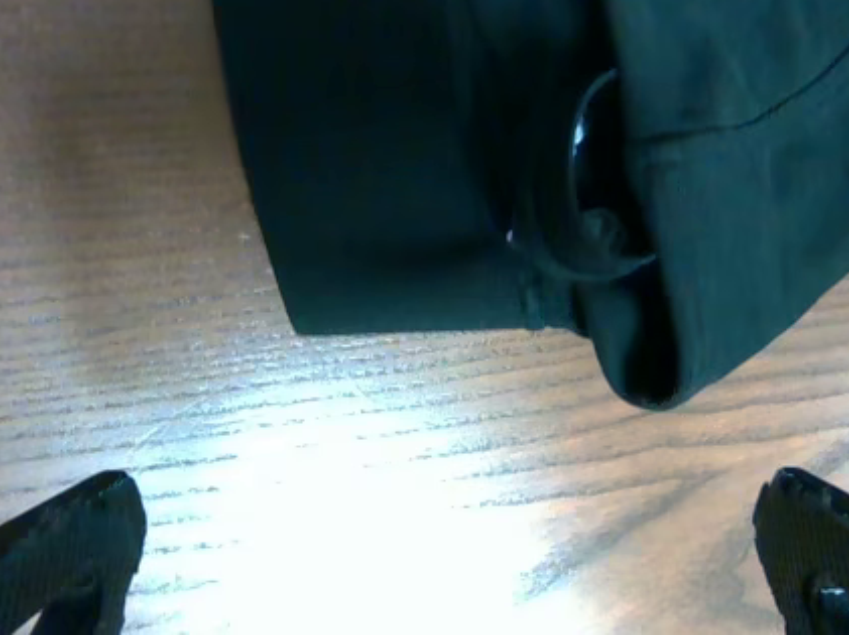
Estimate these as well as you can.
Would a gripper nudging the black cloth seen at <847, 47> straight to the image's closest side edge push it right or left?
Answer: right
If the robot kept only the right half of the image, would the part of the black cloth seen at <847, 47> still be visible?
Answer: yes
